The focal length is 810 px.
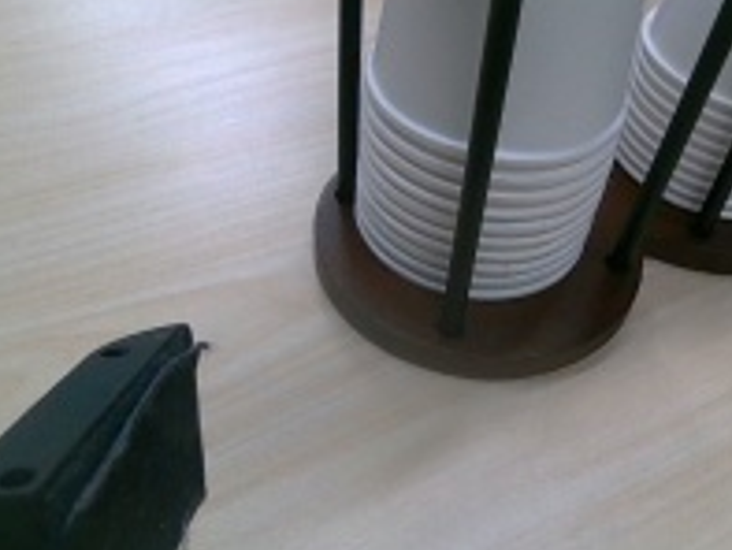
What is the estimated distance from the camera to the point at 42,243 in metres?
0.26

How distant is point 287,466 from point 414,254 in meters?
0.07

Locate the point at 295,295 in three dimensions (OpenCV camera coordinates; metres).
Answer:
(-0.022, 0.007, 0.253)

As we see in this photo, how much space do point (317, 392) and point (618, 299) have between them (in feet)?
0.32

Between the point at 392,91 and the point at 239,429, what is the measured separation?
0.10 metres

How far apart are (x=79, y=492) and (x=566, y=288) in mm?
197

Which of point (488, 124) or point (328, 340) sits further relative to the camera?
point (328, 340)

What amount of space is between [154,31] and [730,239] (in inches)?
9.84

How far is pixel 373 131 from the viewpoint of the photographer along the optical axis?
0.743ft

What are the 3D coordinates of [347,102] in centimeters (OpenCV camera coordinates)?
(-0.5, -5.0, 24.1)

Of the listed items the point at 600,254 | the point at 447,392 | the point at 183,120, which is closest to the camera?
the point at 447,392

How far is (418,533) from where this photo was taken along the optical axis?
19.8 centimetres

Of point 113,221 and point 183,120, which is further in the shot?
point 183,120

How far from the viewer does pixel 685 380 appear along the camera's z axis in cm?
23.8

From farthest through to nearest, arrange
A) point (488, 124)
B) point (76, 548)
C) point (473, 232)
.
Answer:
point (473, 232)
point (488, 124)
point (76, 548)

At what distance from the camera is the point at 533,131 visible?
202mm

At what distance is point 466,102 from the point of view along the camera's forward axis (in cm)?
19.9

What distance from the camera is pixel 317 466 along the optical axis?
211mm

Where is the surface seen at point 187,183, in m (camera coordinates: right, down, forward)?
(-0.062, -0.031, 0.288)

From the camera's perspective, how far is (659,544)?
19.9 centimetres

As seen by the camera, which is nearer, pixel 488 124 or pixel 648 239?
pixel 488 124

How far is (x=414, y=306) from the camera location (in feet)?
0.77

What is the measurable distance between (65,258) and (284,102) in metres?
0.11
